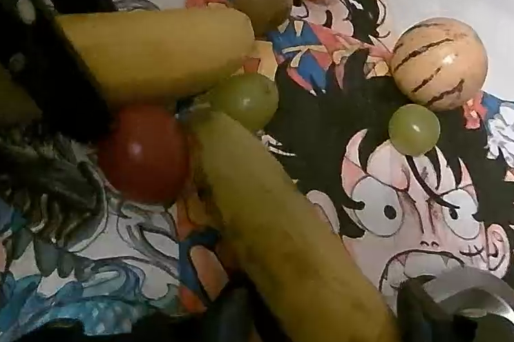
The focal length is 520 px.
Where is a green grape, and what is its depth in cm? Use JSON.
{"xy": [244, 99], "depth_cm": 18.9}
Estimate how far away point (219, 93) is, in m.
0.190
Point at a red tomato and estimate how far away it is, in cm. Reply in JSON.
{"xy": [144, 151], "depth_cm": 15.0}
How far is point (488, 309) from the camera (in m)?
0.231
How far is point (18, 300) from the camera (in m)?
0.126
